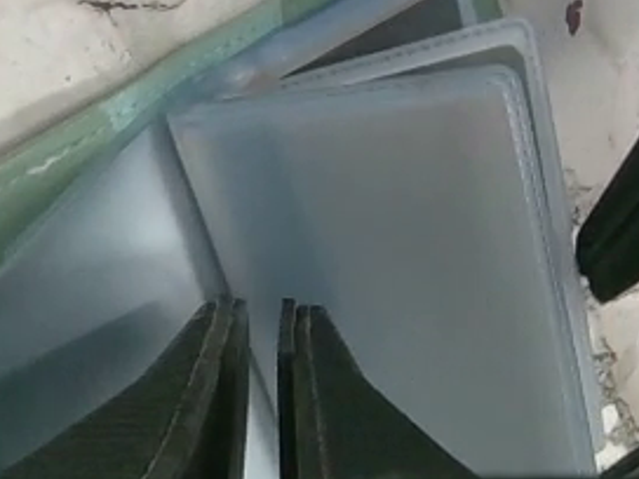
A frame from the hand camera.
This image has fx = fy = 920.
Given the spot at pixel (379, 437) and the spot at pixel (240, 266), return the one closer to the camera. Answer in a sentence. Checking the spot at pixel (379, 437) against the spot at pixel (240, 266), the one with less depth is the spot at pixel (379, 437).
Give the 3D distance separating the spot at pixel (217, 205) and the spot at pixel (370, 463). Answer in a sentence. The real-world distance between the spot at pixel (217, 205) and the spot at pixel (370, 463) is approximately 7.6 cm.
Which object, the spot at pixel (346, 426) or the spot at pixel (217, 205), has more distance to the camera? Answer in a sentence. Of the pair the spot at pixel (346, 426) and the spot at pixel (217, 205), the one farther out is the spot at pixel (217, 205).
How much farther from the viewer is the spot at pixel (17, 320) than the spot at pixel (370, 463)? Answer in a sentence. How much farther the spot at pixel (17, 320) is than the spot at pixel (370, 463) from the camera: 5.3 cm.
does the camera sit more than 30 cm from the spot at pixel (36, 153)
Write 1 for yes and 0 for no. 0
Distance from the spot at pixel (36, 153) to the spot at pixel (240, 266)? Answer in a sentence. A string stretched from the spot at pixel (240, 266) to the spot at pixel (36, 153) would measure 3.8 cm.
